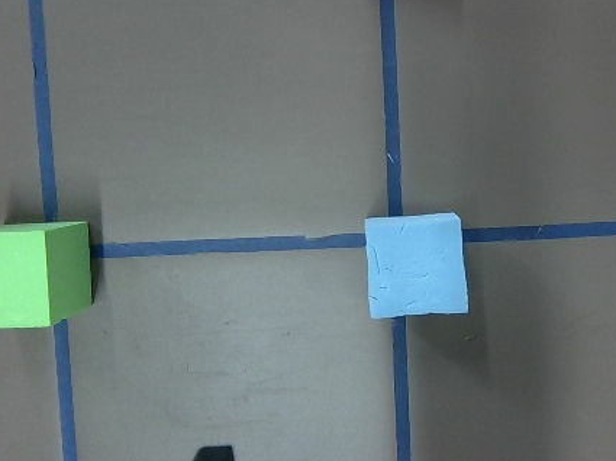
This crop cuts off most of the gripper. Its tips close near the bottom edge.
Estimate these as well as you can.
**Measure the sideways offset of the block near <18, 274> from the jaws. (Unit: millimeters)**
left: 239

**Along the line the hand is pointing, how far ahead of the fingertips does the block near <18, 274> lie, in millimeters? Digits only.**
252

